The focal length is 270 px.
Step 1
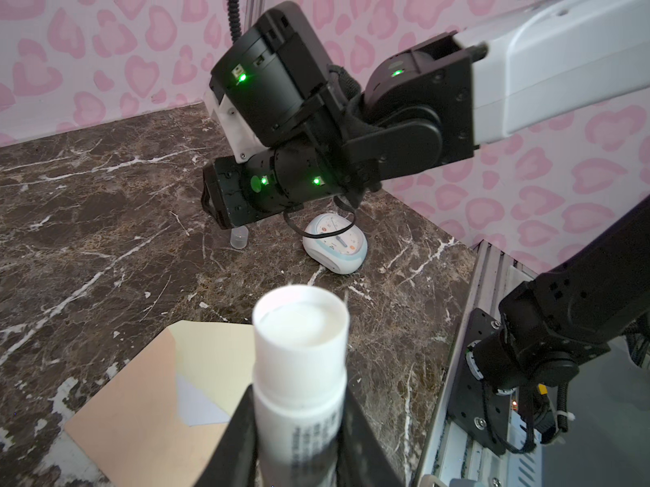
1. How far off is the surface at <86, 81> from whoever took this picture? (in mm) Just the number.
447
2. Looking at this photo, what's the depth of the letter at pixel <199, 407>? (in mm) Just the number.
264
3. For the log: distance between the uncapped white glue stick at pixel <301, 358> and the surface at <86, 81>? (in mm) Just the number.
649
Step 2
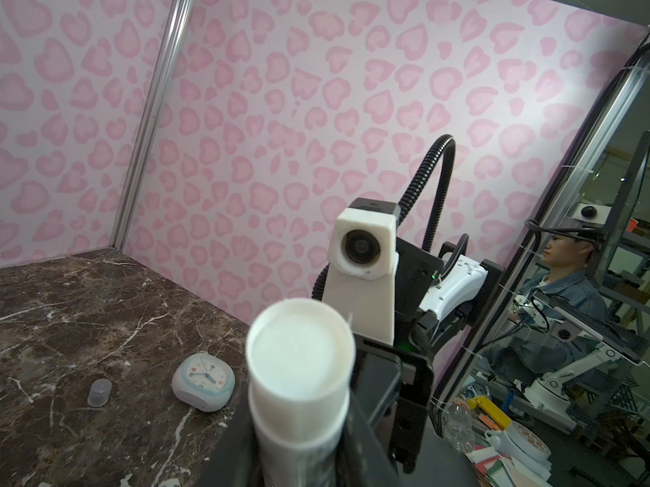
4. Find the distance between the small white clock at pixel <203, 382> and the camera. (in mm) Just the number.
451
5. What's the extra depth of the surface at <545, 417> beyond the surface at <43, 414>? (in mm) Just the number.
773
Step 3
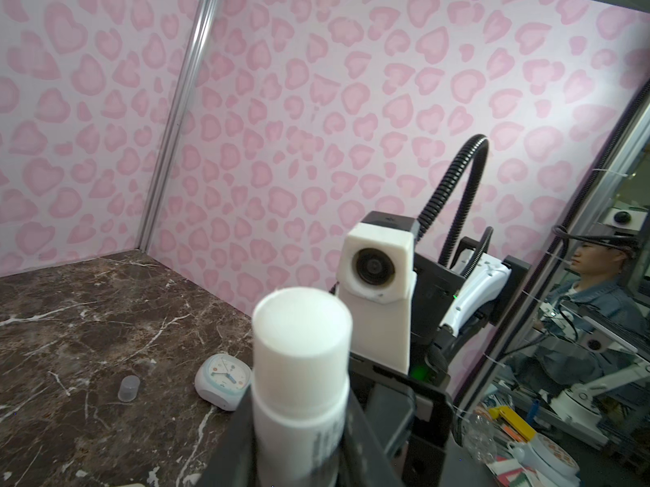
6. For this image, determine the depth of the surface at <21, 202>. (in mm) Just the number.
482
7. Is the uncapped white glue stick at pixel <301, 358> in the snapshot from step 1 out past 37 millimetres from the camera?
yes
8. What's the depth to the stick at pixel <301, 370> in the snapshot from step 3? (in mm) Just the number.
56
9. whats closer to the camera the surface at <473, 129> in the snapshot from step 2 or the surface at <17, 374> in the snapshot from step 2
surface at <17, 374> in the snapshot from step 2
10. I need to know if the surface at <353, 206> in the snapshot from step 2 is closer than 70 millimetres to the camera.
no
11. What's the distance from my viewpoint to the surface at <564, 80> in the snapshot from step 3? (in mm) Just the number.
649
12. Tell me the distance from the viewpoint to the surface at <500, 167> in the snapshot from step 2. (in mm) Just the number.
695
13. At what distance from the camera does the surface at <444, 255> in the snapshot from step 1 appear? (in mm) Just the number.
571
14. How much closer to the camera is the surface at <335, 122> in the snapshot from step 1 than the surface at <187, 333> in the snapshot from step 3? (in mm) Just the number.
396
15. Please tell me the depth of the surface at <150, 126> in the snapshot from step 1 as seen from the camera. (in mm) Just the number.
514
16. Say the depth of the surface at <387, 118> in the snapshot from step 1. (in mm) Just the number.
164
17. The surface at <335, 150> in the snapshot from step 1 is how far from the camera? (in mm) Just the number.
197
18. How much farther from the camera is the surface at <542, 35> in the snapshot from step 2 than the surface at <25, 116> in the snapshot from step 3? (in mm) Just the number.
211
